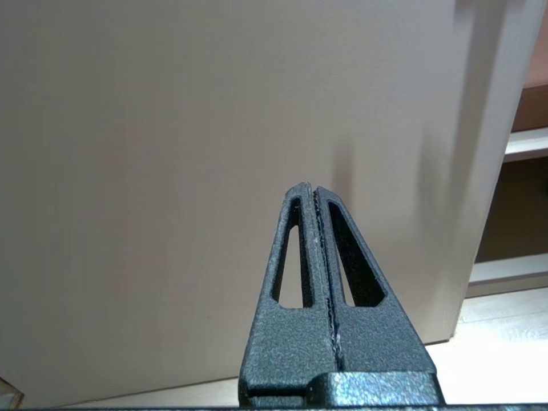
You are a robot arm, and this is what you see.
* **lens-to-point at 81,190 distance:** 0.498 m
* **camera depth of the point at 468,270:** 0.656 m
* **estimated 3D distance, the point at 383,183 to the point at 95,212:** 0.406 m
* **the point at 218,89 range from camera:** 0.423 m
